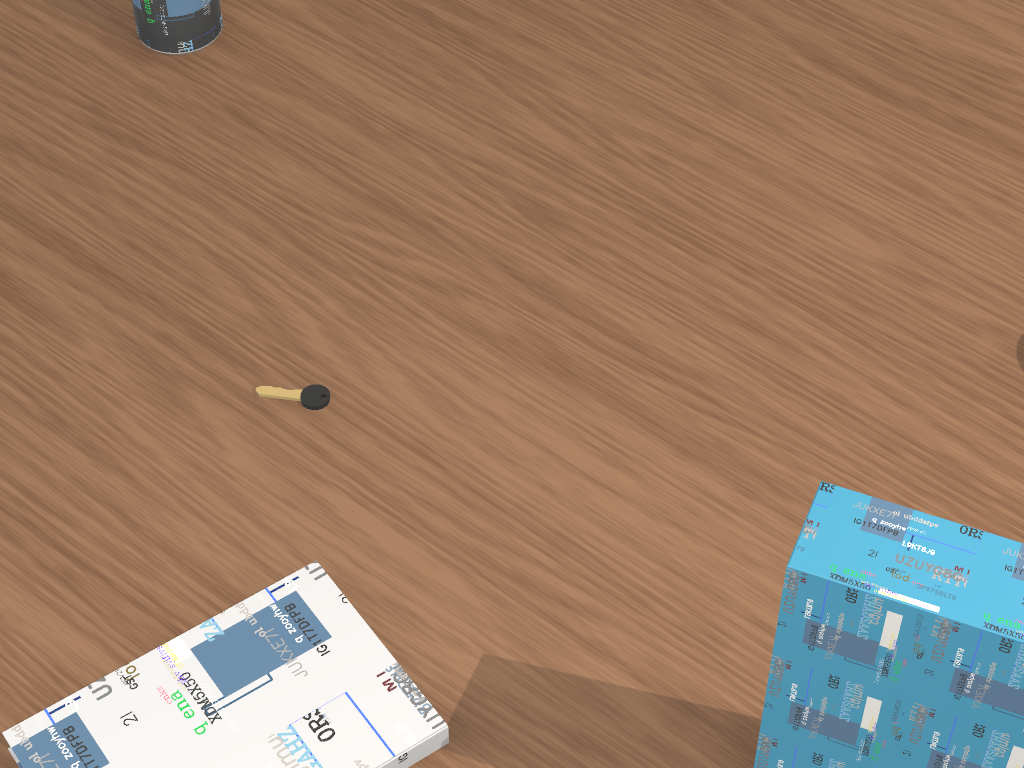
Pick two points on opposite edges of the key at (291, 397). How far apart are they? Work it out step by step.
Real span ≈ 4.5 cm
Edge pixels: (260, 397), (329, 397)
Apparent span = 329 - 260 = 69 px
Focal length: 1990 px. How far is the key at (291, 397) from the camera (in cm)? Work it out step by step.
Depth = focal length · real span / apparent span = 1990 · 4.5 / 69 = 129.8 cm
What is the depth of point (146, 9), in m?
1.506
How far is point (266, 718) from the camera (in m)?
1.121
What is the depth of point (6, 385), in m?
1.312
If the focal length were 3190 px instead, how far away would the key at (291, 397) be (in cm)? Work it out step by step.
Depth = focal length · real span / apparent span = 3190 · 4.5 / 69 = 208.0 cm
